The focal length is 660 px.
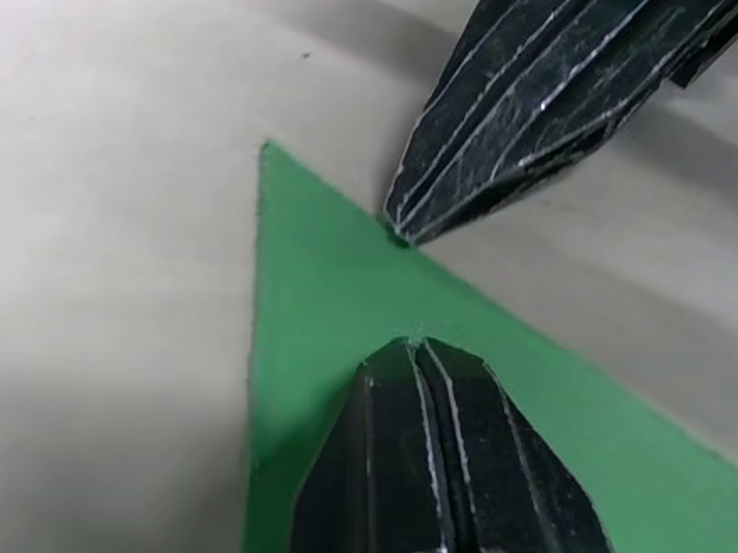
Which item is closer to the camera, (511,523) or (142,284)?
(511,523)

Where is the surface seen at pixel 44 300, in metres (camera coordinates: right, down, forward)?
(-0.056, 0.004, 0.112)

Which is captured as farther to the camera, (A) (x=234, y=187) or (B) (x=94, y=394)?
(A) (x=234, y=187)

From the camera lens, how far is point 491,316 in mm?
116

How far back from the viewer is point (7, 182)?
127 mm

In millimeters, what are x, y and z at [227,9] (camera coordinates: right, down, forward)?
(-34, -64, 163)

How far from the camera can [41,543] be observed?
90mm

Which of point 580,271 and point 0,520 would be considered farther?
point 580,271

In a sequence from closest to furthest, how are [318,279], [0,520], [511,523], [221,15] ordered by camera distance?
[511,523] < [0,520] < [318,279] < [221,15]

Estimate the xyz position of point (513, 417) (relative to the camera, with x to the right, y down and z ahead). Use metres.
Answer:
(0.016, 0.016, 0.073)

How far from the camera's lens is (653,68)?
99mm

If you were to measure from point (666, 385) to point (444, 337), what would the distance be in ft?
0.134

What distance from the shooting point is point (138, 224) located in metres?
0.122

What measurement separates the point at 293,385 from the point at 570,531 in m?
0.051

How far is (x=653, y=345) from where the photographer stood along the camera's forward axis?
0.119m

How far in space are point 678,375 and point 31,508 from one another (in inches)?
4.24

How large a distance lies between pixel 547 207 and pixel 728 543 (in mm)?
68

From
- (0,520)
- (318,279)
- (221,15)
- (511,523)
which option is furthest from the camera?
(221,15)

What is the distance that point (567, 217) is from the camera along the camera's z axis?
13.4cm

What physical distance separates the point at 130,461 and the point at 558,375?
6.9cm

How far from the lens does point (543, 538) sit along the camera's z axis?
5.9 cm

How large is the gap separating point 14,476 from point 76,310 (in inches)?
1.14

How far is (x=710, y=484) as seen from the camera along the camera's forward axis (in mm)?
100
